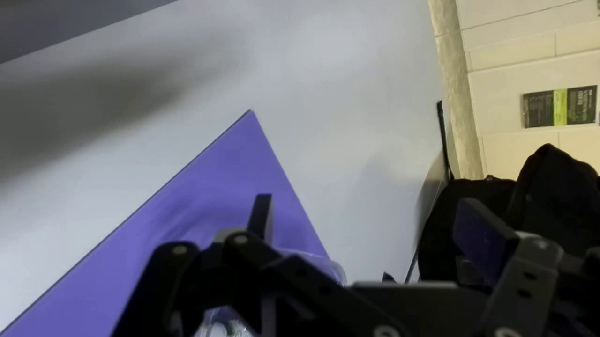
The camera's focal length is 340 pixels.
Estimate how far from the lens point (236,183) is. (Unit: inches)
That's 12.4 in.
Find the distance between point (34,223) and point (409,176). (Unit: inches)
Somewhere around 24.2 in.
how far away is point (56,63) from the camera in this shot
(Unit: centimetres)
20.5 cm or so.
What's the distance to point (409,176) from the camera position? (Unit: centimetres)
I'd say 68.6 cm.
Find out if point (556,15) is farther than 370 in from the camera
No.
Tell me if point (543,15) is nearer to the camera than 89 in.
No.
